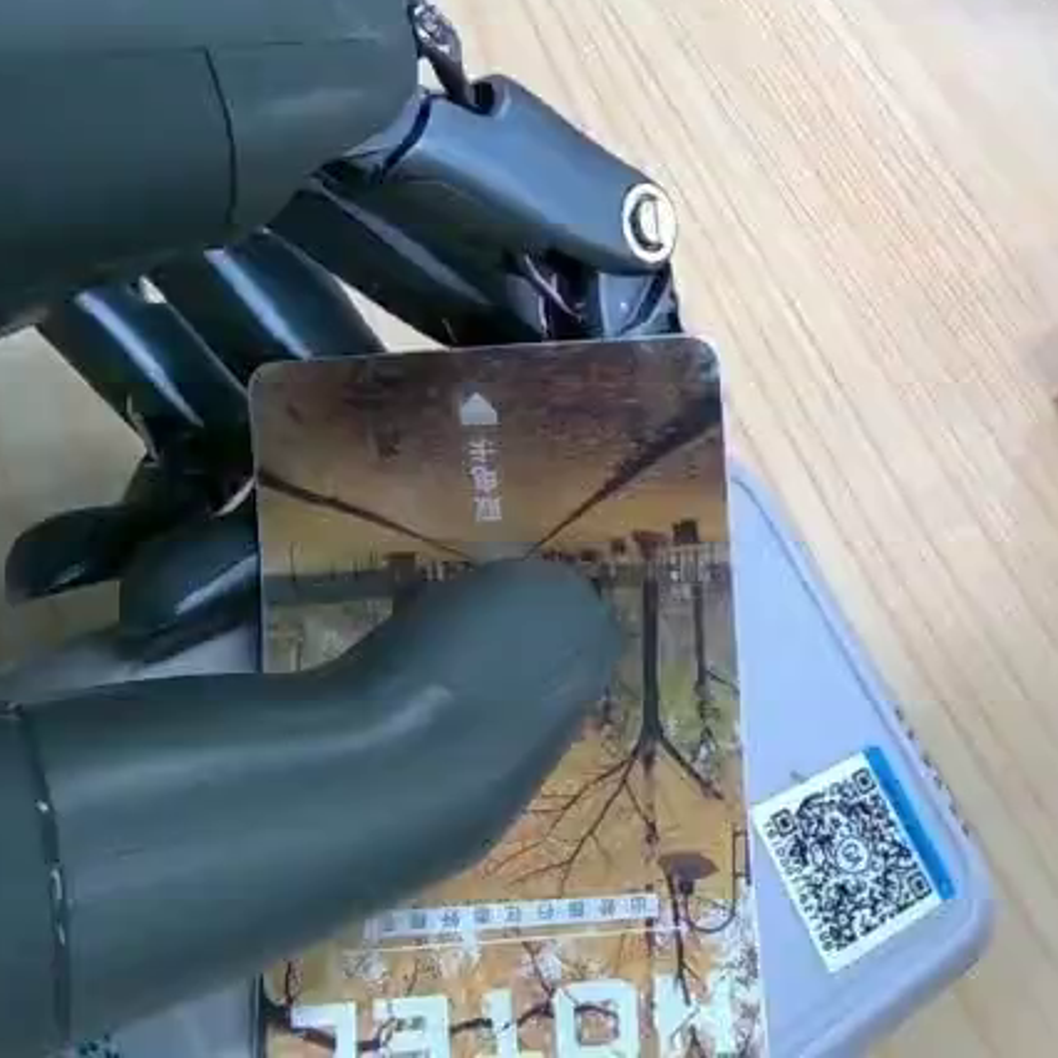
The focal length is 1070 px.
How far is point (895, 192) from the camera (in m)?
0.27
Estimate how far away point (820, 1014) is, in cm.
12.8
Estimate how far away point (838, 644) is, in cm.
15.6
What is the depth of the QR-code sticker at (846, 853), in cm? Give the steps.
True span ≈ 2.1 cm
Opposite edges: (810, 780), (888, 935)
Span in pixels = √((888 - 810)² + (935 - 780)²) = 174 px
Depth = focal length · true span / span in pixels = 1070 · 2.1 / 174 = 12.9 cm
